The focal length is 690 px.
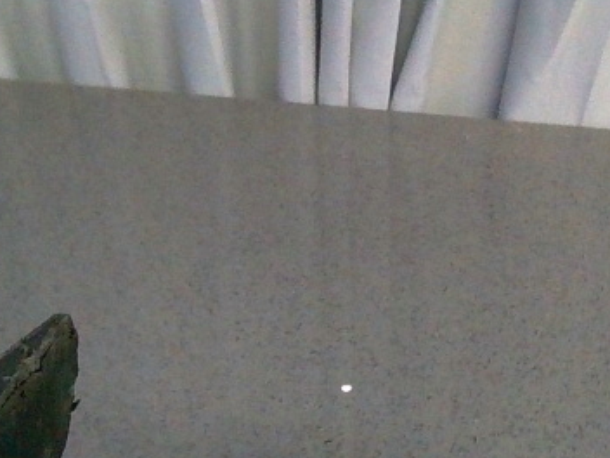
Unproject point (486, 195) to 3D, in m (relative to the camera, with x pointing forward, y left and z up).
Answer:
(0.552, -0.145, 0.028)

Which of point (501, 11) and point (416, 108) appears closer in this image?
point (501, 11)

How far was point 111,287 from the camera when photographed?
47.1cm

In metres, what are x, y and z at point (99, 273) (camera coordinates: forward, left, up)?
(0.484, 0.143, -0.030)

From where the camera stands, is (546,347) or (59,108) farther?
(59,108)

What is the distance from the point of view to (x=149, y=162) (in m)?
0.608

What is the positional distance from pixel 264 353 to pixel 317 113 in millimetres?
323

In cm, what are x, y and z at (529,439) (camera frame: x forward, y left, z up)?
(36.2, -11.6, -10.8)

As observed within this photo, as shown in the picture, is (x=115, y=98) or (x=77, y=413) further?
(x=115, y=98)

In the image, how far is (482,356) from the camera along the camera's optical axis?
0.411 meters

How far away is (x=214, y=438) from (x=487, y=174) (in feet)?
1.077

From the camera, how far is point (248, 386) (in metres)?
0.396

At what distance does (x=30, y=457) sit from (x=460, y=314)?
0.379 meters

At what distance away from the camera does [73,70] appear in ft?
2.478

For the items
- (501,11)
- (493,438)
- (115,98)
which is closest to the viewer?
(493,438)

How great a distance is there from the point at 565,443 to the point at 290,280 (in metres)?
0.197

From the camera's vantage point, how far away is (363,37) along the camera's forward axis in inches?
24.79

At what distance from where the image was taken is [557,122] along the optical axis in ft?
2.085

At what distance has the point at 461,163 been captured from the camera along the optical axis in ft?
1.939

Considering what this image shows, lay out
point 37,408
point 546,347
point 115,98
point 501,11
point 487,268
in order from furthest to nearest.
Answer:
1. point 115,98
2. point 501,11
3. point 487,268
4. point 546,347
5. point 37,408

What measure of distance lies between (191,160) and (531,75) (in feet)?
1.022

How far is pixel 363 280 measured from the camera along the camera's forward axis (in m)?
0.470
